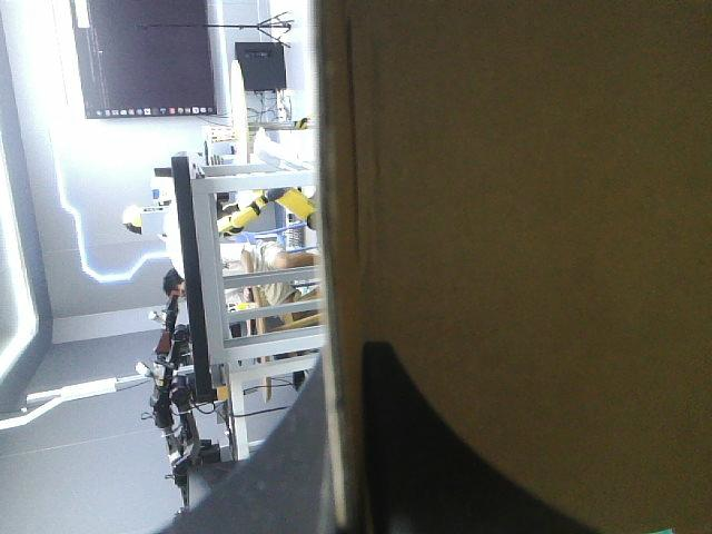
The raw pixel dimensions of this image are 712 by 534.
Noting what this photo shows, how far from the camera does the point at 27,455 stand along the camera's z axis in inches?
162.72

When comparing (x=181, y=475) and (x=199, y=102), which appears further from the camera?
(x=199, y=102)

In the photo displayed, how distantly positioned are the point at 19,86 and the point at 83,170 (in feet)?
3.048

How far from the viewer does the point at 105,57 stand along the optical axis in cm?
534.6

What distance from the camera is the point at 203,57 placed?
219.00 inches

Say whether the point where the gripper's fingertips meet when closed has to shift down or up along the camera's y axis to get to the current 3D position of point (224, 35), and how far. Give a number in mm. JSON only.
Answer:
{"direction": "up", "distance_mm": 2089}

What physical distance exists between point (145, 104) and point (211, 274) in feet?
13.450

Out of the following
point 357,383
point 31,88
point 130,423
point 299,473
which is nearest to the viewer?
point 299,473

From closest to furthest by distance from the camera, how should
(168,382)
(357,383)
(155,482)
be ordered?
(357,383), (168,382), (155,482)

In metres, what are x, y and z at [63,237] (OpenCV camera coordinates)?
(-2.889, -0.020, 5.574)

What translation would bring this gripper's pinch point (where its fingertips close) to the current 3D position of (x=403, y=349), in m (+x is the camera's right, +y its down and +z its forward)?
(0.013, -0.001, 0.034)

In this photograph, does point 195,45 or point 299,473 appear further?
point 195,45

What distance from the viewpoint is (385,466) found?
7.5cm

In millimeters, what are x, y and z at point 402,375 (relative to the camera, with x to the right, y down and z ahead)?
(9, 25, 99)

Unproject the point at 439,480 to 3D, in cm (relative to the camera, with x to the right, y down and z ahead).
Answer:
(1.1, 3.0, 6.8)

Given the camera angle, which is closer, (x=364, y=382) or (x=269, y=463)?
(x=269, y=463)

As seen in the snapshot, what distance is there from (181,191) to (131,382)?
139.7 centimetres

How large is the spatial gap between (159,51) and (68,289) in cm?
259.0

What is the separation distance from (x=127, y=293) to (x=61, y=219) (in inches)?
38.62

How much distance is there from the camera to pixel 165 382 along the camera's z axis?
2.258 metres

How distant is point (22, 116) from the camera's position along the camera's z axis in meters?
5.253

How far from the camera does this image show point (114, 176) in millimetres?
5570

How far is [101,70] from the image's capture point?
536.8cm

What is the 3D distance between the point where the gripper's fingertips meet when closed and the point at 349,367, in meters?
0.019

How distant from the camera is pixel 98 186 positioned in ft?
18.231

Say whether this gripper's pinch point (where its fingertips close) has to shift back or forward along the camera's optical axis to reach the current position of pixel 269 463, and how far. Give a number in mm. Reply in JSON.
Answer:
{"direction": "back", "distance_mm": 46}

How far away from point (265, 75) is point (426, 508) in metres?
5.673
